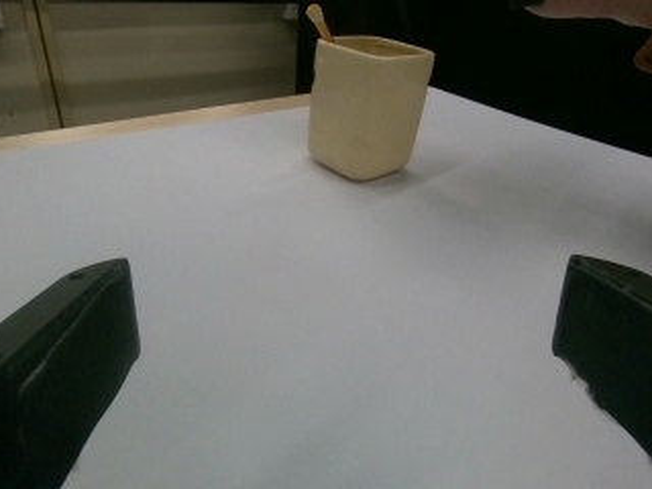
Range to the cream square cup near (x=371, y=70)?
34.5 centimetres
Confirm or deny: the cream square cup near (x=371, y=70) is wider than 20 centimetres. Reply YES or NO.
NO
